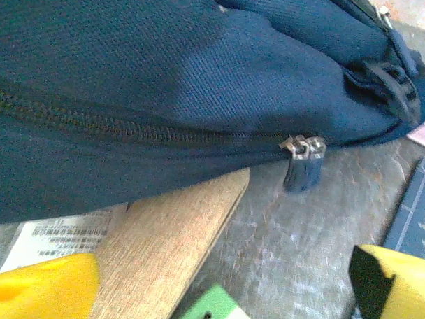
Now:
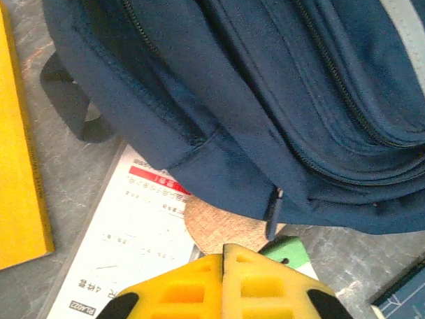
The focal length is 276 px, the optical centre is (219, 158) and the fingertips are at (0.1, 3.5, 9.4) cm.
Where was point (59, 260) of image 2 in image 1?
out of view
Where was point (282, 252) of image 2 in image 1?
[201, 307]
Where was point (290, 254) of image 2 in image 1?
[212, 306]
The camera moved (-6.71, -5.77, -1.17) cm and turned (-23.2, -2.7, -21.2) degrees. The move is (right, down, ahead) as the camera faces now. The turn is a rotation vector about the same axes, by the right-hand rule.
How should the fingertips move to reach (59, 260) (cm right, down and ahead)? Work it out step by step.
In image 1: out of view, so can't triangulate
Estimated depth ≈ 19.3 cm
Right of the camera ≈ -11.3 cm
Down from the camera ≈ 7.3 cm
Offset = (right, down, depth) − fingertips = (-11.3, 7.3, 19.3) − (0.1, 3.5, 9.4) = (-11.4, 3.8, 9.9) cm
Would the fingertips close on that exact spot? no
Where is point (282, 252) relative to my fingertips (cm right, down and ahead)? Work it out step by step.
In image 1: (201, 307)
Lens distortion: small
Corrected for the turn = (201, 307) rotated by (23.2, 2.7, 21.2) degrees = (188, 173)
Disparity in x = 188 − 282 = -94 px
Pixels from centre = 188 − 219 = -31 px
Depth = (focal length × move right − pixels from centre × move ahead) ÷ disparity = (276 × (-6.71) − (-31) × (-1.17)) ÷ (-94) = (-1851.96 − 36.27) ÷ (-94) = -1888.23 ÷ (-94) = 20.1 cm
Right of the camera = (x − centre x) × depth ÷ focal length = (282 − 219) × 20.1 ÷ 276 = 4.6 cm
Down from the camera = (y − centre y) × depth ÷ focal length = (252 − 158) × 20.1 ÷ 276 = 6.8 cm
Offset = (right, down, depth) − fingertips = (4.6, 6.8, 20.1) − (0.1, 3.5, 9.4) = (4.5, 3.3, 10.7) cm
Would the fingertips close on that exact spot? no
